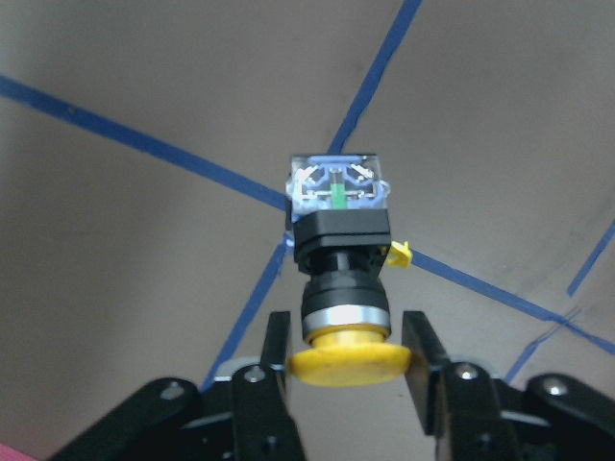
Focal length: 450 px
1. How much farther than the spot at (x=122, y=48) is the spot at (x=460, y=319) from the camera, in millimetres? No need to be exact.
122 millimetres
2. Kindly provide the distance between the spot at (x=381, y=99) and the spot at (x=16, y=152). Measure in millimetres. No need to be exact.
201 millimetres
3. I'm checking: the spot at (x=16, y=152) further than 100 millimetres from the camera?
yep
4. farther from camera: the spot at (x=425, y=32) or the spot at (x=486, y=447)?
the spot at (x=425, y=32)
